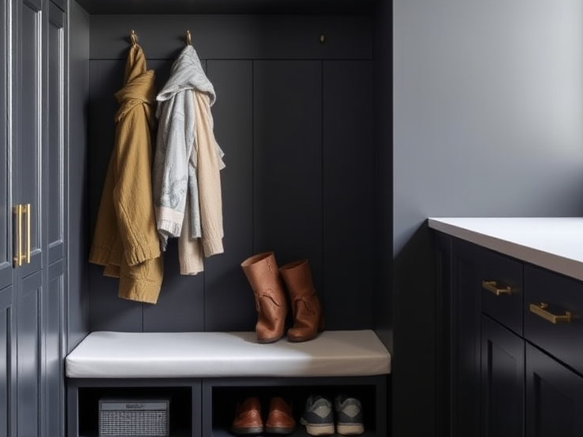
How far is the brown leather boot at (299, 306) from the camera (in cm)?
321.1
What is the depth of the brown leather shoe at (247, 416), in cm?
297.1
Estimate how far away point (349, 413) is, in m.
2.990
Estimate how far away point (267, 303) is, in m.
3.137
